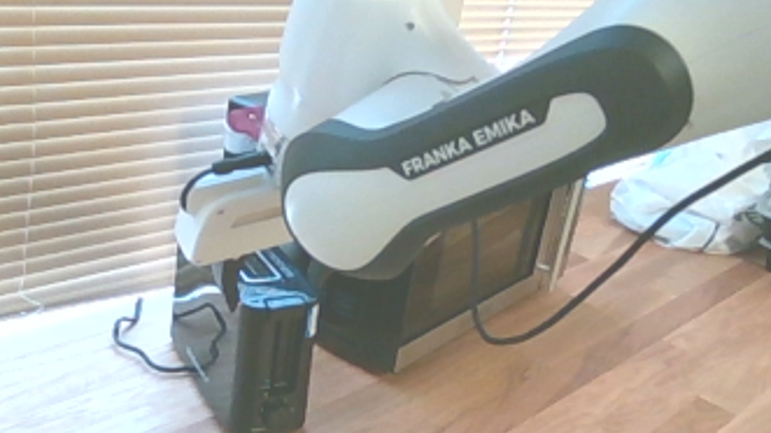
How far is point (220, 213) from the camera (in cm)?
67.2
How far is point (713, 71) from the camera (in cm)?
40.9
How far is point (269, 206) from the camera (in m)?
0.700
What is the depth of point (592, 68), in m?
0.416
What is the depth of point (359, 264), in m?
0.538
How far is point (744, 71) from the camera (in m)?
0.407
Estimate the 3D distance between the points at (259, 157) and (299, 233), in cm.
14.2
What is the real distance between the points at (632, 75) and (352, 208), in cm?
17.1
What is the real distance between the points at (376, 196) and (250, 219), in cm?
21.6
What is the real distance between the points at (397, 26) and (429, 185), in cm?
12.9
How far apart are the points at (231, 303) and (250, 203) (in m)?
0.142
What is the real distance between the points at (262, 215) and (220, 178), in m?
0.053
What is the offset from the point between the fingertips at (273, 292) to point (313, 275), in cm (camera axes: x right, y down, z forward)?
3.5, -1.5, 1.3
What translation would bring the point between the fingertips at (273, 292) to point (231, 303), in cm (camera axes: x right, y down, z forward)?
-3.1, 0.9, -4.2
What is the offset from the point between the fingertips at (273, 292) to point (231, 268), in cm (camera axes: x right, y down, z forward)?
-2.5, -2.0, -8.7
